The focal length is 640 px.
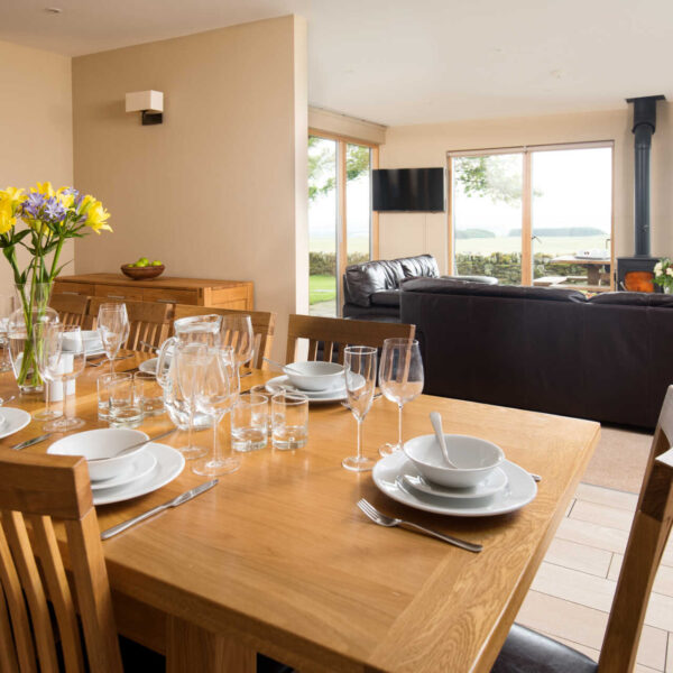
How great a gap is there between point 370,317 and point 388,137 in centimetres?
384

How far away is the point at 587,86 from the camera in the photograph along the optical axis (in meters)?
6.54

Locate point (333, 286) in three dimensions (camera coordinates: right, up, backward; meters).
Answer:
(-0.04, 0.64, -8.18)

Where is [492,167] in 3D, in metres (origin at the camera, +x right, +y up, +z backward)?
(2.09, 2.26, -8.52)

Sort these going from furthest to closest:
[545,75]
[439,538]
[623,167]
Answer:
[623,167] > [545,75] > [439,538]

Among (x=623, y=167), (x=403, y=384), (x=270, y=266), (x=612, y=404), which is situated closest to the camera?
(x=403, y=384)

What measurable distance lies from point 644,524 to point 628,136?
26.1 ft

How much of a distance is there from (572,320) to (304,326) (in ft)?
6.94

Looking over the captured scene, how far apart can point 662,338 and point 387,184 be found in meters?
5.81

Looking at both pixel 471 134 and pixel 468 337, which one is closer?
pixel 468 337

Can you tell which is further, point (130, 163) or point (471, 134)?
point (471, 134)

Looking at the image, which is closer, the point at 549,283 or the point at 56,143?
the point at 56,143

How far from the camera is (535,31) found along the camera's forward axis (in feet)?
15.4

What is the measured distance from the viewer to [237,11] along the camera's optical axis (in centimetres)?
408

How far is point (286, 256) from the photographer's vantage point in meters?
4.34

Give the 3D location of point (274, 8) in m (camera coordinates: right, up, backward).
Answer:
(-0.39, 2.08, -4.04)

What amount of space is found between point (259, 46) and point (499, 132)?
4865mm

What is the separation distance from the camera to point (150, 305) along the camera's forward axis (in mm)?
2445

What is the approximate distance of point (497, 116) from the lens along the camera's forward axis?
26.5 ft

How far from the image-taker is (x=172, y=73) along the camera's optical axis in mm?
4637

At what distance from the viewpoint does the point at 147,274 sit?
4465mm

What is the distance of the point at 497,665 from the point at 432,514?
312mm

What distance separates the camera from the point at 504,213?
8.52 metres
